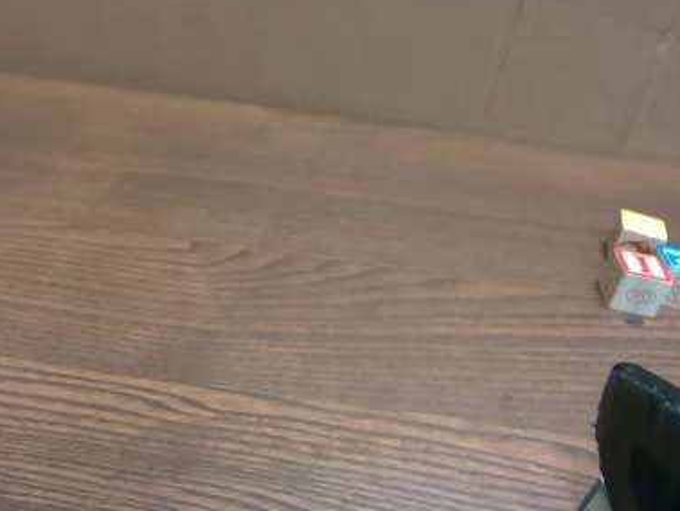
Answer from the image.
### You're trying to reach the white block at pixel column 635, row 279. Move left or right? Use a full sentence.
Relative to my fingers, the white block at pixel column 635, row 279 is on my right.

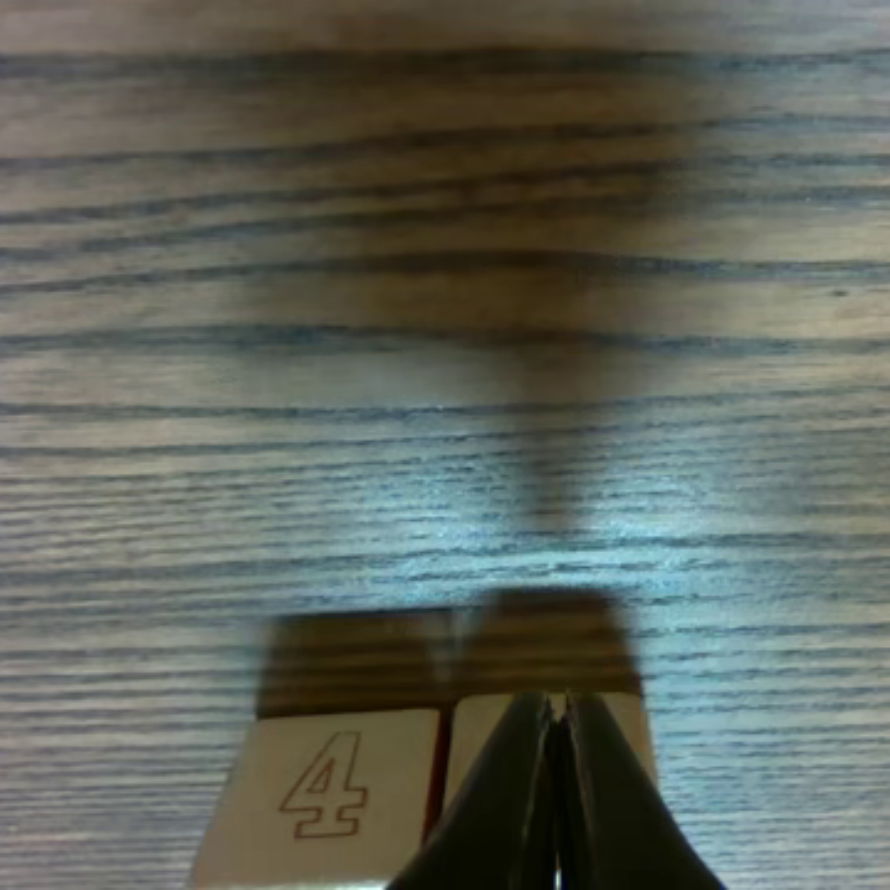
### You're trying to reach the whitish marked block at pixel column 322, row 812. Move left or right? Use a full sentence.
Relative to my fingers, the whitish marked block at pixel column 322, row 812 is on my left.

